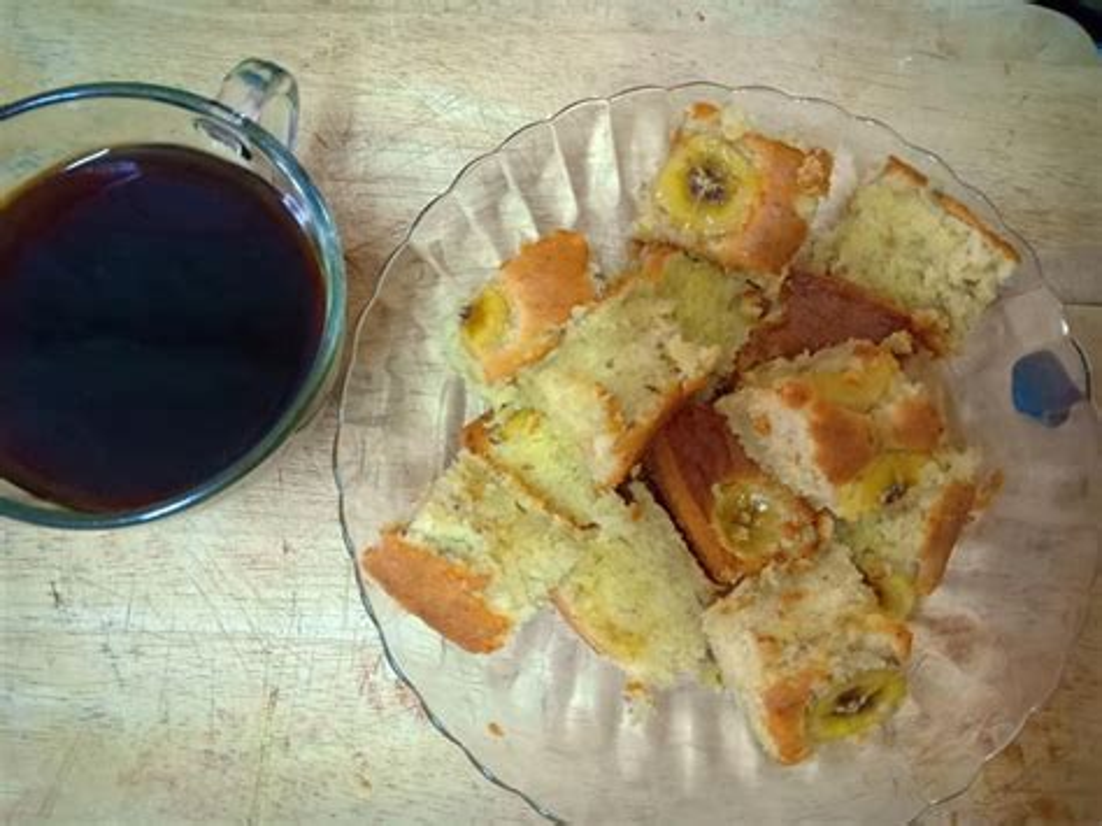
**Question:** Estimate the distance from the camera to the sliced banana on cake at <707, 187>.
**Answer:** 0.488 metres

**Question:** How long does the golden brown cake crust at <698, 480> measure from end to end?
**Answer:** 0.042 metres

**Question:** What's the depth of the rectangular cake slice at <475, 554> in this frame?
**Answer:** 0.473 metres

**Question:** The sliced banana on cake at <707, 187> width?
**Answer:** 0.024 metres

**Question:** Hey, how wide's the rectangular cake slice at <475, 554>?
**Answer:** 0.045 metres

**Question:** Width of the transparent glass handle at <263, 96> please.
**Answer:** 0.015 metres

